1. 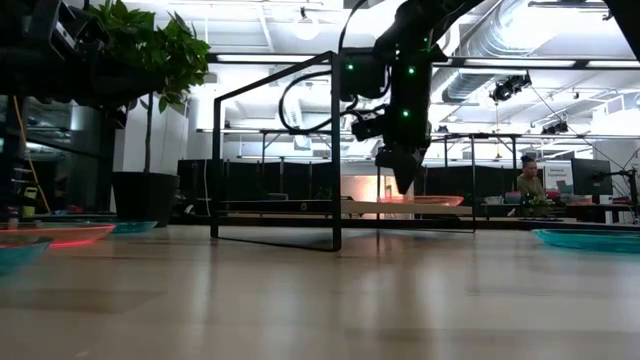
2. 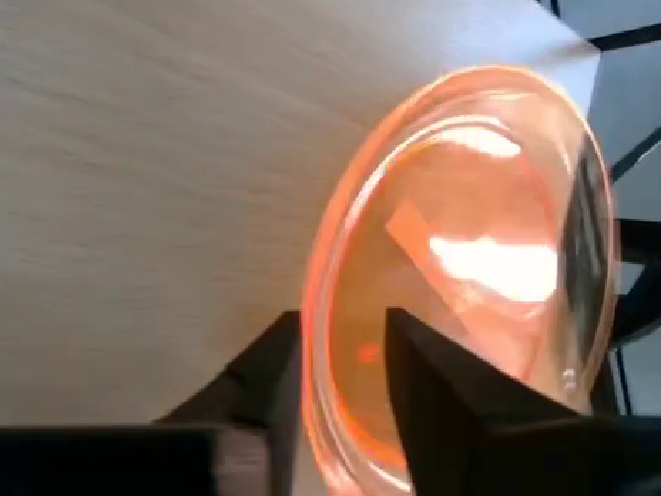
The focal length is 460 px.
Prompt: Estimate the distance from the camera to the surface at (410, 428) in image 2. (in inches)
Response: 3.4 inches

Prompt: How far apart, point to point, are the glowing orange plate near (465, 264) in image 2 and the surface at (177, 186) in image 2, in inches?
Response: 4.0 inches

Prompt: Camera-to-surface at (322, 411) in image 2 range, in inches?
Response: 5.4 inches

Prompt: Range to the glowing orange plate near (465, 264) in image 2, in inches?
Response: 6.5 inches

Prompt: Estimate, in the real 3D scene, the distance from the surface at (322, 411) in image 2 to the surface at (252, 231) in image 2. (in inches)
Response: 2.3 inches

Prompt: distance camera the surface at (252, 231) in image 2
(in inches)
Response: 4.9 inches

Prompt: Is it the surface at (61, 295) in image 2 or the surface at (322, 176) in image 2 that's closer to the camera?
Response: the surface at (61, 295) in image 2

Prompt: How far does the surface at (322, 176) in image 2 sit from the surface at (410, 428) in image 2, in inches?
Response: 2.9 inches

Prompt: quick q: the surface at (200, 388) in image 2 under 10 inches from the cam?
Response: yes

